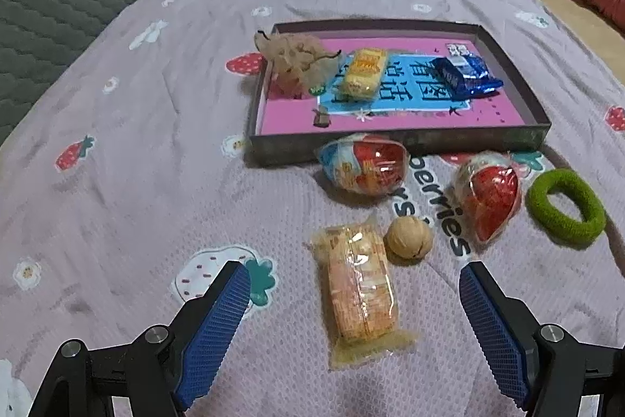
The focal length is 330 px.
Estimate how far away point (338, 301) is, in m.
0.20
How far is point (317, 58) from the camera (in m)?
0.37
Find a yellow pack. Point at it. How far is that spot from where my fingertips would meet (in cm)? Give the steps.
Where the fingertips would meet: at (357, 263), depth ≈ 13.1 cm
Yellow pack: at (363, 72), depth ≈ 34.5 cm
Ahead = object depth − fingertip depth = 34.5 − 13.1 = 21.4 cm
Right of the fingertips ≈ 0.6 cm
Down from the fingertips ≈ -14.7 cm
Total distance = √(ahead² + right² + down²) = √(21.4² + 0.6² + (-14.7)²) = 26.0 cm
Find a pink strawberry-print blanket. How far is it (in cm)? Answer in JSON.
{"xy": [94, 217], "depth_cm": 24.0}
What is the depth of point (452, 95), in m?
0.37
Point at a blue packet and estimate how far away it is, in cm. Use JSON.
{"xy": [465, 75], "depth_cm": 35.8}
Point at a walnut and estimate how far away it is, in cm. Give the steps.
Position in the image: (408, 237)
Opposite edges: (389, 228), (431, 249)
Size in the image = √((431 − 389)² + (249 − 228)²) = 47 px
Physical size ≈ 3.4 cm
Depth = focal length × physical size / size in the image = 330 × 3.4 / 47 = 23.9 cm
